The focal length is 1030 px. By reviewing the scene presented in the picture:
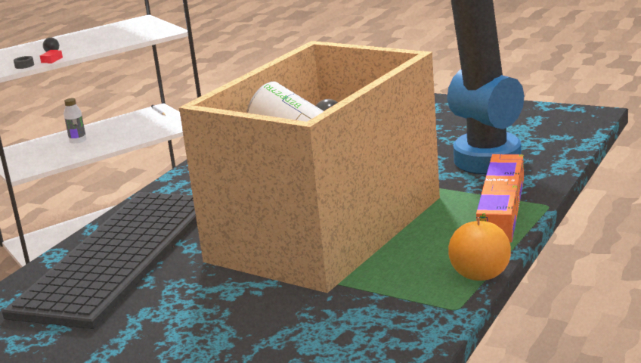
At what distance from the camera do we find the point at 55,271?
1.36m

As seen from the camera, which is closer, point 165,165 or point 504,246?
point 504,246

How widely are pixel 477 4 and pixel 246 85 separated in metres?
0.35

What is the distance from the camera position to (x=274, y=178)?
4.079 feet

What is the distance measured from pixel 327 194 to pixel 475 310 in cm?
22.2

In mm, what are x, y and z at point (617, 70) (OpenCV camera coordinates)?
(1113, -414, 3837)

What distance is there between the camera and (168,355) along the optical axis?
1.18 metres

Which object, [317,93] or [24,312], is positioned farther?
[317,93]

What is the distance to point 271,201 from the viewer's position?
126.1cm

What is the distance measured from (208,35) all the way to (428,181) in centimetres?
355.0

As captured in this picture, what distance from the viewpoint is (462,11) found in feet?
4.80

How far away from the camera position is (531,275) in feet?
8.21

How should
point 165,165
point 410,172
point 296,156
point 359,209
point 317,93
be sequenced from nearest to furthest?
1. point 296,156
2. point 359,209
3. point 410,172
4. point 317,93
5. point 165,165

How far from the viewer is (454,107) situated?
5.123 ft

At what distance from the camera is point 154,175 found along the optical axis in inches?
130.69

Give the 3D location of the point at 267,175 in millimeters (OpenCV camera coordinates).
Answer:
(-65, -7, 1248)

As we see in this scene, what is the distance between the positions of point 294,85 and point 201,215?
0.823ft
